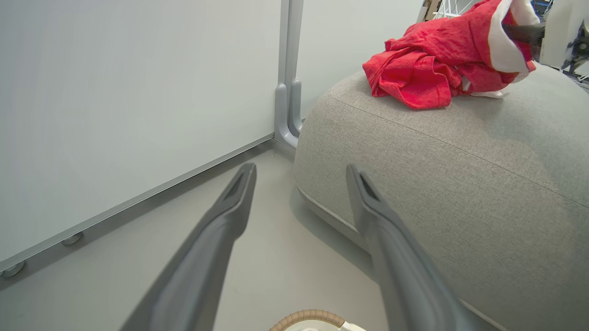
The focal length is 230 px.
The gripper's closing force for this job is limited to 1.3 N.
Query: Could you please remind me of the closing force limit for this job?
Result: The closing force limit is 1.3 N.
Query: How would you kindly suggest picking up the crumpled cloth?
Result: Pinch a loose fold and lift gently.
Query: I wonder if the seat at column 460, row 184 is further away from the camera than pixel column 102, row 45.
Result: No
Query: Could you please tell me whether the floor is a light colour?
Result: Yes, it is.
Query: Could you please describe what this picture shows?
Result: A gripper's two dark fingers reach over a pale floor towards a rounded grey upholstered piece with red and white fabric on top, beside white panels and a partly visible round object with a tan rim.
Query: So how far is pixel column 304, row 124 from the point at column 423, row 65 (inches)? Leave out the unit.
Result: 8.8
